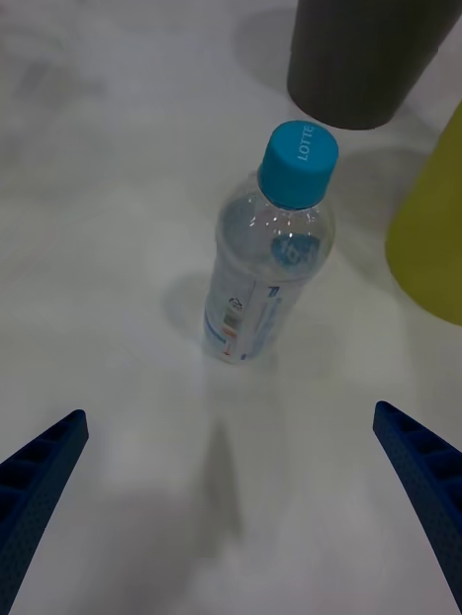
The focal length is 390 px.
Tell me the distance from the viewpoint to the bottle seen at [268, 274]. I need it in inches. 7.8
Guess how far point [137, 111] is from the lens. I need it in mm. 461
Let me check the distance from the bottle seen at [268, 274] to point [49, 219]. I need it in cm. 27.1
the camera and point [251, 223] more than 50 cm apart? No
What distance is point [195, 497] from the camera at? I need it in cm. 28.1
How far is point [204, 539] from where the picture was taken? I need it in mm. 270
